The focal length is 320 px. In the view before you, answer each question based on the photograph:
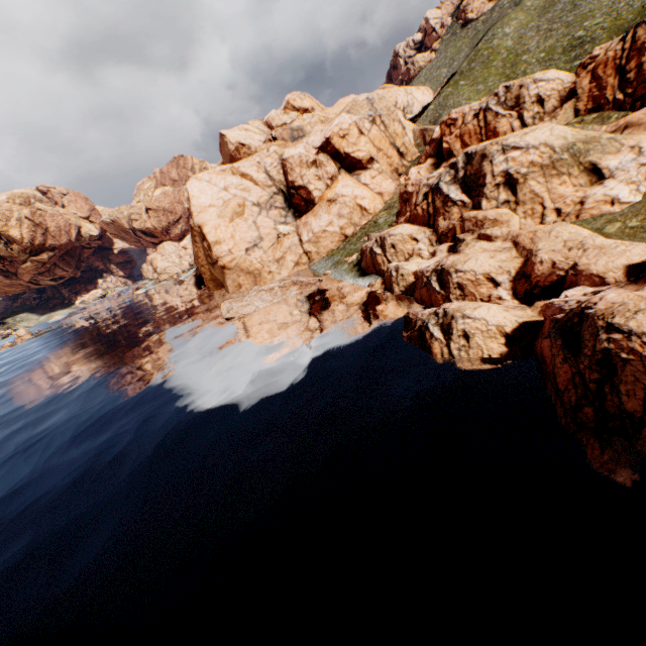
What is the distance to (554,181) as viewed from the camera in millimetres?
23438

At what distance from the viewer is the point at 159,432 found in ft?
67.3

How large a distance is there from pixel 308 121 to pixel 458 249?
58255 millimetres

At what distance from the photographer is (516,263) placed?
1978cm

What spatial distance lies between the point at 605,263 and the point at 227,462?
2062 cm

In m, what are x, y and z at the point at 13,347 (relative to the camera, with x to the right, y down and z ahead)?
(-74.41, 5.95, 77.69)

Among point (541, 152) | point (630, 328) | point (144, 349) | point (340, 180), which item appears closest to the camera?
point (630, 328)

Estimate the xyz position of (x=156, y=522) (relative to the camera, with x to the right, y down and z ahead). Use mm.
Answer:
(-7133, 8563, 13875)

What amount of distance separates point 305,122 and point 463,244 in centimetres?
5826

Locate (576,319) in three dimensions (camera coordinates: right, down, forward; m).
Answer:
(9.60, -0.13, 12.22)

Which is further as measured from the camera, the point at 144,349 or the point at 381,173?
the point at 381,173

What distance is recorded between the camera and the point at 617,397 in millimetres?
10578

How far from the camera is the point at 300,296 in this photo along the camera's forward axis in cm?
3844

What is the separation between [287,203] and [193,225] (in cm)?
1765

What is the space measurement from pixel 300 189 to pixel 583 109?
39.8 meters

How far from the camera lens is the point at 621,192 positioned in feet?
69.9

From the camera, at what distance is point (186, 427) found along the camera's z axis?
20.1m

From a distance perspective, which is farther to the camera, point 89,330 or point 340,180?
point 89,330

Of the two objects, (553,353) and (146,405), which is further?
(146,405)

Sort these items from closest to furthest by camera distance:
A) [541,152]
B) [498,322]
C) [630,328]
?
[630,328] < [498,322] < [541,152]

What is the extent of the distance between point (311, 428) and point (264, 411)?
12.8ft

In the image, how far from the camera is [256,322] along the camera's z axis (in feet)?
114

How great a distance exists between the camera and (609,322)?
419 inches
